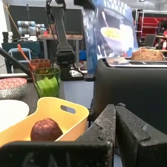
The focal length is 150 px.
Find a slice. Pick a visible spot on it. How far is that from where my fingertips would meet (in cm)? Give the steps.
Where the fingertips would meet: pixel (113, 110), depth ~ 10.9 cm
Slice: pixel (149, 54), depth ~ 34.4 cm
Ahead = object depth - fingertip depth = 34.4 - 10.9 = 23.5 cm
Right of the fingertips ~ 10.5 cm
Down from the fingertips ~ -8.9 cm
Straight-line distance = sqrt(ahead**2 + right**2 + down**2) = sqrt(23.5**2 + 10.5**2 + (-8.9)**2) = 27.2 cm
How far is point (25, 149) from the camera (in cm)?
3.4
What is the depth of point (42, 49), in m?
2.774
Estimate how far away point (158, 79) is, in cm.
26.0
